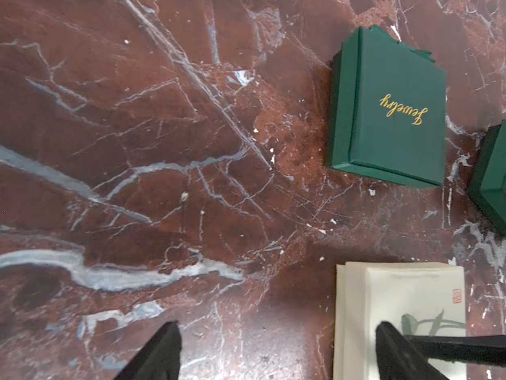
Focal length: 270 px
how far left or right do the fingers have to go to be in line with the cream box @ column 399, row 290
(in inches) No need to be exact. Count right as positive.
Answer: +3
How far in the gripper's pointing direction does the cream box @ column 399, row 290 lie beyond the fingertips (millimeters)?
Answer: 59
